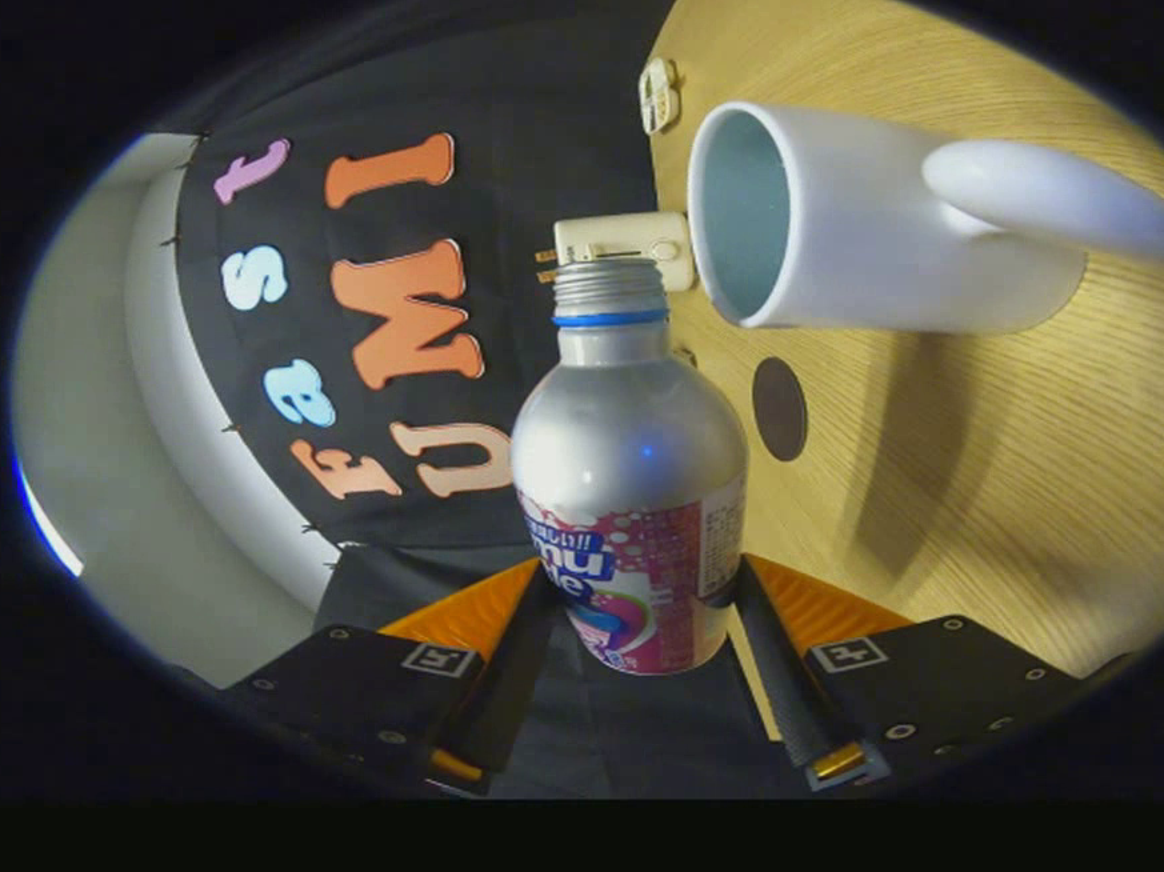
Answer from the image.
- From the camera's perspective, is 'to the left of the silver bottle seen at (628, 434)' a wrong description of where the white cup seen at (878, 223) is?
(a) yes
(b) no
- (a) yes
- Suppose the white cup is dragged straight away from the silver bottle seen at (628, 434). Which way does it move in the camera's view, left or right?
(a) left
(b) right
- (b) right
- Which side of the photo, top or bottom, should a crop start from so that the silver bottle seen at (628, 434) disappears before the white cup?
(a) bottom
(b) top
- (a) bottom
